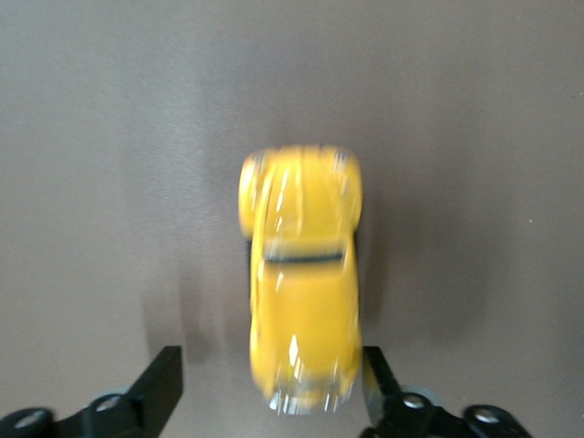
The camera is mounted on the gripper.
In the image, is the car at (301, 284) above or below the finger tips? Above.
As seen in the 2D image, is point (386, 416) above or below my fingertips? Below.
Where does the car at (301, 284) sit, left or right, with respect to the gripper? Right.
